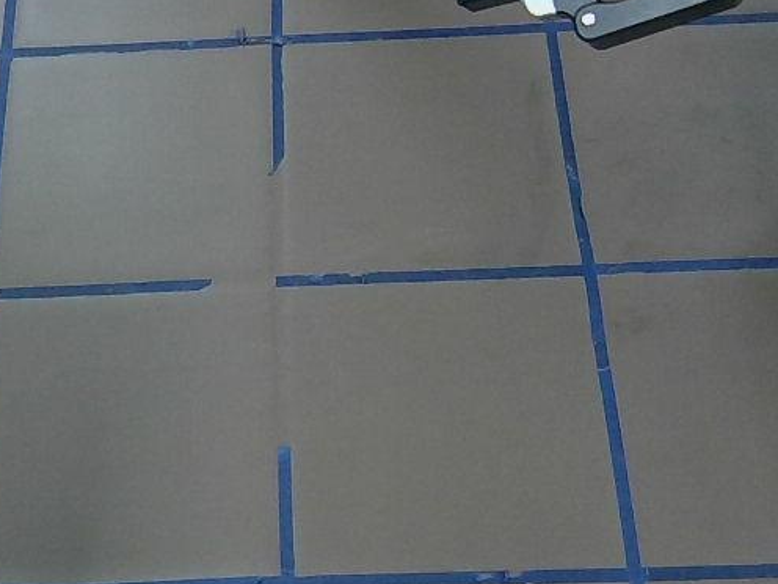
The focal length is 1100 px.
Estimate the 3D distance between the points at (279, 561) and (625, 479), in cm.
26.0
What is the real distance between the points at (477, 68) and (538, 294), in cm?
21.7
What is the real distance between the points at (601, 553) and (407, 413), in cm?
17.0
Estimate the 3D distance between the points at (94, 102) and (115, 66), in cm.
4.4
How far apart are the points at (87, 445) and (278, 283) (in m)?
0.20
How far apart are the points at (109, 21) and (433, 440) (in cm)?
48.0
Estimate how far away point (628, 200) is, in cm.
90.0
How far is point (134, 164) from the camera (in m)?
0.94
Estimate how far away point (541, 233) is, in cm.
89.1
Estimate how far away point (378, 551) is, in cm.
79.3
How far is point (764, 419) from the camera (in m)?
0.81
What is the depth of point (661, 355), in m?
0.84
